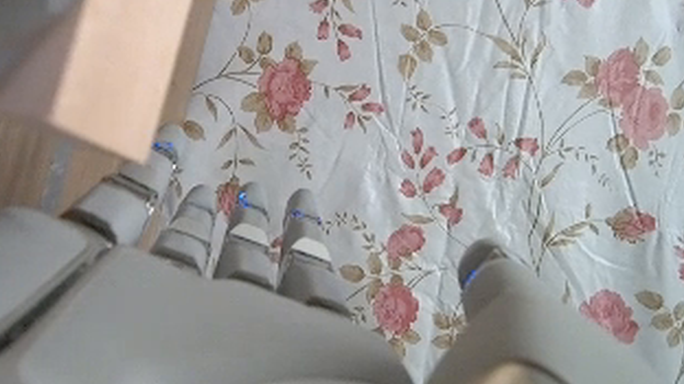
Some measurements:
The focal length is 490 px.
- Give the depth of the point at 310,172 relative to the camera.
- 52 cm
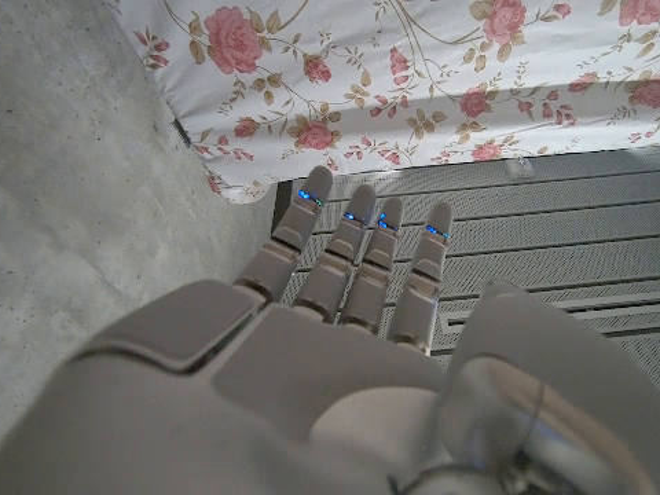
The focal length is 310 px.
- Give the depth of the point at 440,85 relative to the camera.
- 50 cm
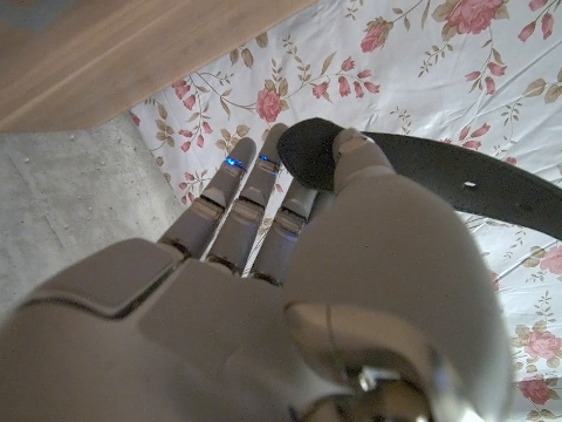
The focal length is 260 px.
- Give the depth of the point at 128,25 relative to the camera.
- 25 cm
